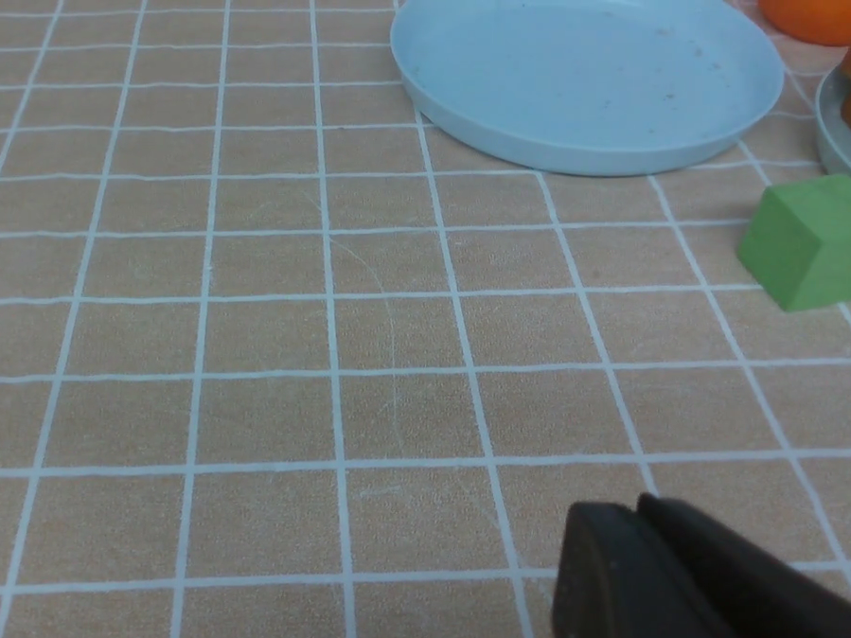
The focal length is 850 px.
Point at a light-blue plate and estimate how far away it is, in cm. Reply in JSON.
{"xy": [587, 86], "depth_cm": 44.1}
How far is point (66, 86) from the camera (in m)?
0.448
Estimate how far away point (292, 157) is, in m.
0.400
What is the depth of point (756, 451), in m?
0.274
